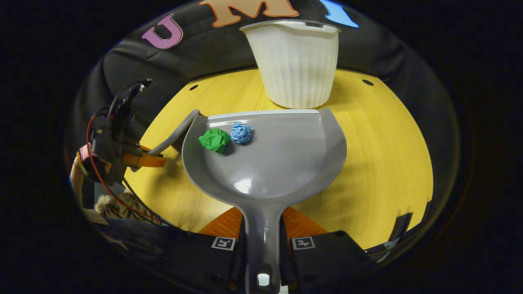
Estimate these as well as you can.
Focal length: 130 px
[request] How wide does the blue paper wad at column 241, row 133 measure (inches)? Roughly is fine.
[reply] 1 in
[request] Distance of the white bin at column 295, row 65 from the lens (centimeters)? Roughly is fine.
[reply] 17 cm
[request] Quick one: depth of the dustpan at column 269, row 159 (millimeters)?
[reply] 164 mm
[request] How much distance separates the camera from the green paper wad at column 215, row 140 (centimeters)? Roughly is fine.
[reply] 17 cm
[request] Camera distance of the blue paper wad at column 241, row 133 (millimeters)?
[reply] 171 mm
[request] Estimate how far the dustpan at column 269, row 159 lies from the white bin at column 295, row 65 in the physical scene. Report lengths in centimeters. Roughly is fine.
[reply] 18 cm
